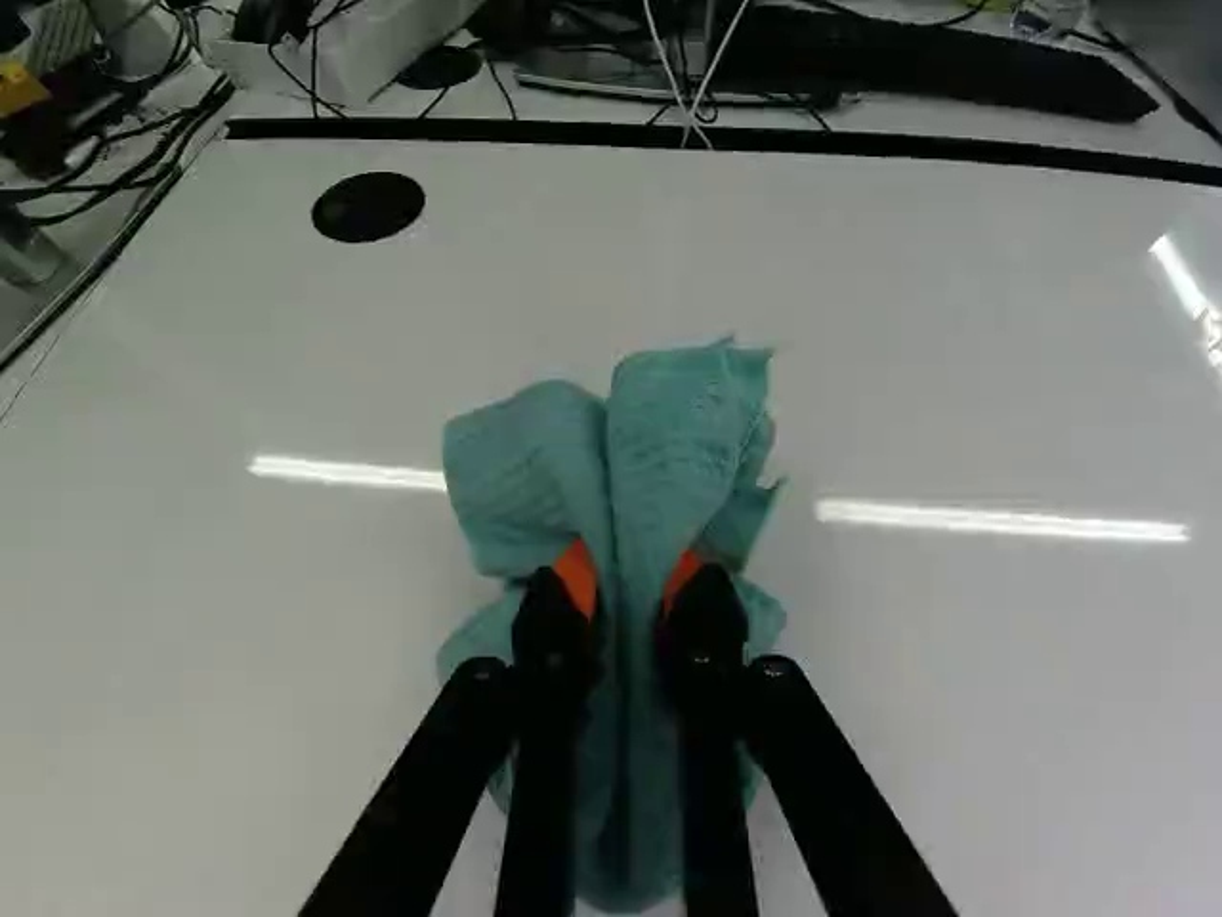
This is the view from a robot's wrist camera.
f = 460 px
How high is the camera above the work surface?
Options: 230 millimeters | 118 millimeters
230 millimeters
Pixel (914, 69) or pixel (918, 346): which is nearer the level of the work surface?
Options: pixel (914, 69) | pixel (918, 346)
pixel (918, 346)
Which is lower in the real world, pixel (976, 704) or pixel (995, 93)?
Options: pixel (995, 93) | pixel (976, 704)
pixel (976, 704)
